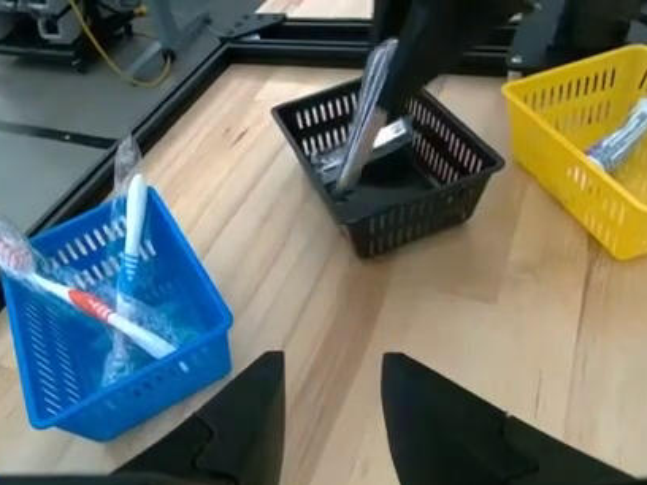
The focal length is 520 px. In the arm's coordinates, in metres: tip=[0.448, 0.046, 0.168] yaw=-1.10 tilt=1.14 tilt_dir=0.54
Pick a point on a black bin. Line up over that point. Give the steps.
Black bin: at (414, 197)
Going straight down, the gripper lands: below the picture
Gap right in the picture ≈ 0.052 m
Gap up in the picture ≈ 0.203 m
Picture right, in the arm's axes = (cos(yaw), sin(yaw)) = (cos(-1.10), sin(-1.10)) = (0.454, -0.891)
Picture up, in the arm's axes = (-sin(yaw), cos(yaw)) = (0.891, 0.454)
Move = gap right × picture right + gap up × picture up = 0.052 × (0.454, -0.891) + 0.203 × (0.891, 0.454) = (0.204, 0.046) m
Goal = tip + move = (0.448, 0.046) + (0.204, 0.046) = (0.652, 0.092) m
Length of the move = √(0.204² + 0.046²) = 0.209 m
Lined up already (within 0.02 m)? 0.209 ≥ 0.02, so no
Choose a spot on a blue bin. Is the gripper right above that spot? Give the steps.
Blue bin: at (61, 341)
Going straight down, the gripper lands: below the picture
Gap right in the picture ≈ -0.182 m
Gap up in the picture ≈ 0.147 m
Picture right, in the arm's axes = (cos(yaw), sin(yaw)) = (cos(-1.10), sin(-1.10)) = (0.454, -0.891)
Picture up, in the arm's axes = (-sin(yaw), cos(yaw)) = (0.891, 0.454)
Move = gap right × picture right + gap up × picture up = -0.182 × (0.454, -0.891) + 0.147 × (0.891, 0.454) = (0.048, 0.229) m
Goal = tip + move = (0.448, 0.046) + (0.048, 0.229) = (0.496, 0.275) m
Length of the move = √(0.048² + 0.229²) = 0.234 m
Lined up (within 0.02 m)? 0.234 ≥ 0.02, so no
